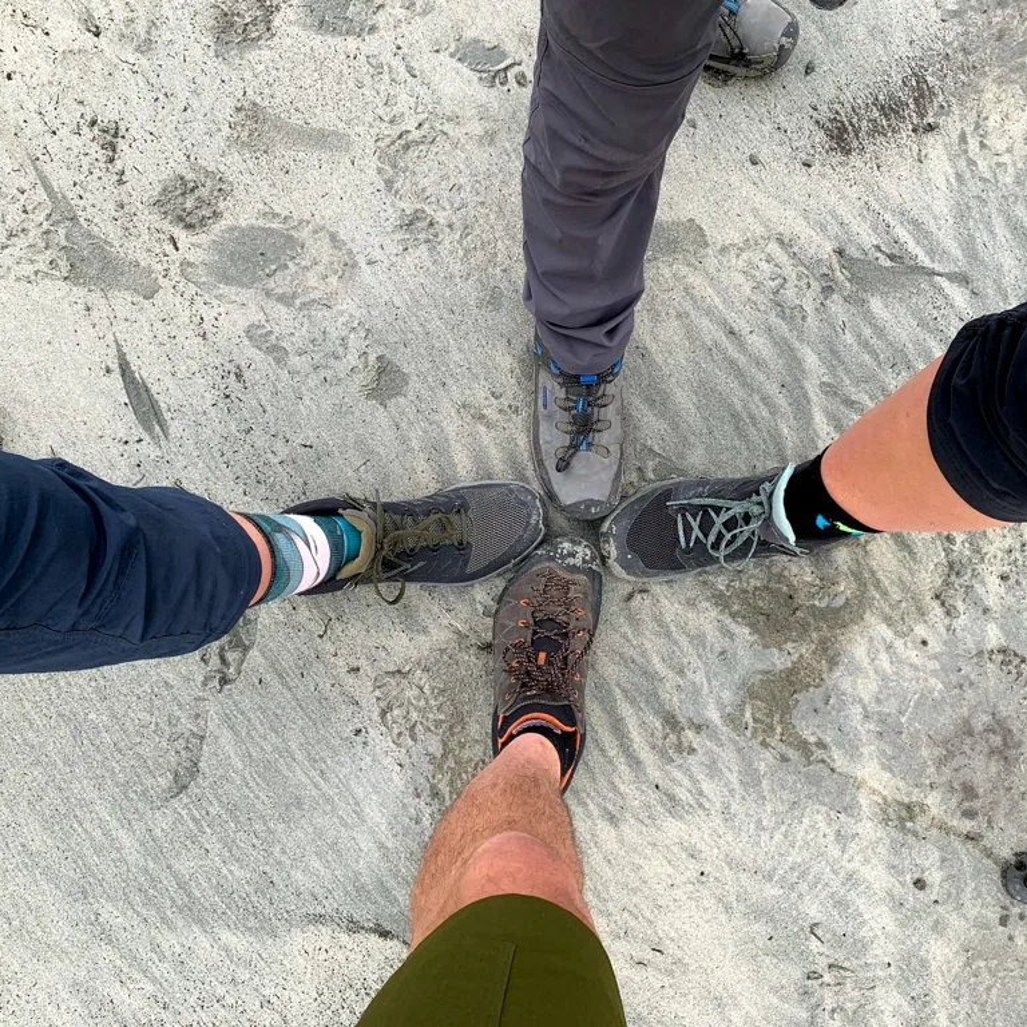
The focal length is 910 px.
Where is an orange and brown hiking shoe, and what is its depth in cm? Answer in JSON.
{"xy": [547, 647], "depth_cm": 102.8}
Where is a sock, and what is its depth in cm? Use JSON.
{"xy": [304, 550], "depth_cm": 91.8}
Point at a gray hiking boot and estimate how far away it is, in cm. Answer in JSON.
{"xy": [435, 536], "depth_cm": 102.3}
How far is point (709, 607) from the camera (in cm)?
106.0
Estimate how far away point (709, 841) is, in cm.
103.9
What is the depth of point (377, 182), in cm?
107.6
